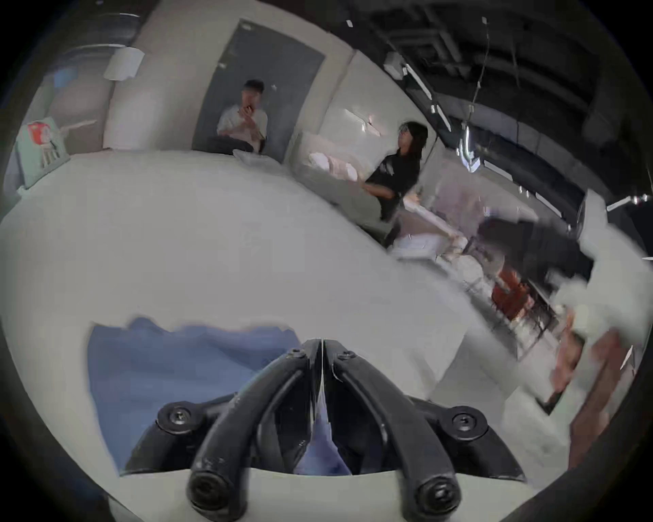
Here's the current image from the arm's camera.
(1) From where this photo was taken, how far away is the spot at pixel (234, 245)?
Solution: 33.4 centimeters.
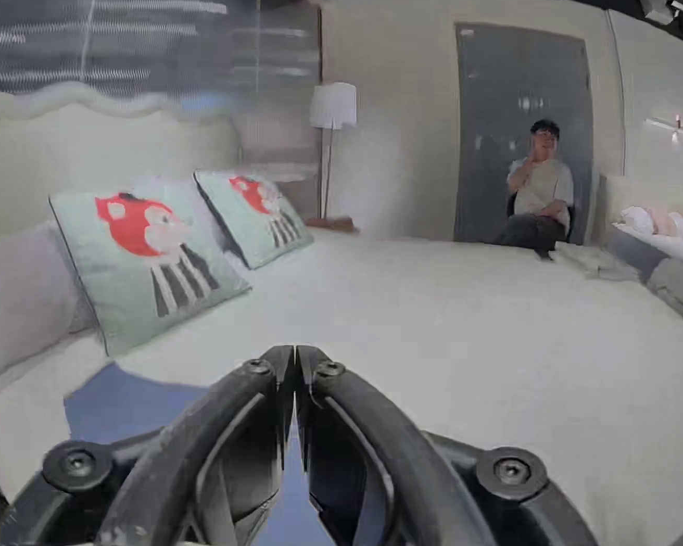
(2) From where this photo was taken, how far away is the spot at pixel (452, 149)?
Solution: 251.8 centimeters.
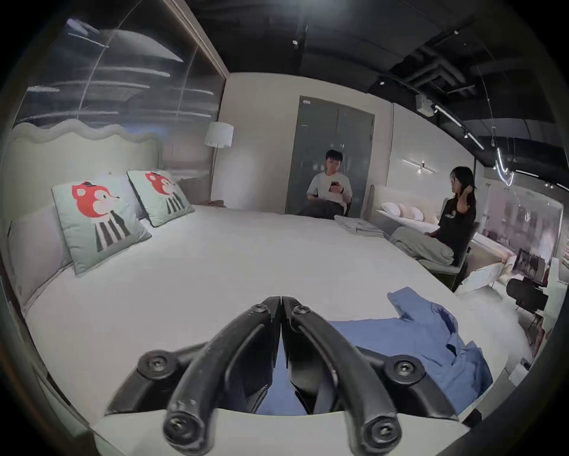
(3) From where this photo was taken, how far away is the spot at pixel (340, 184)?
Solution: 176.3 centimeters.
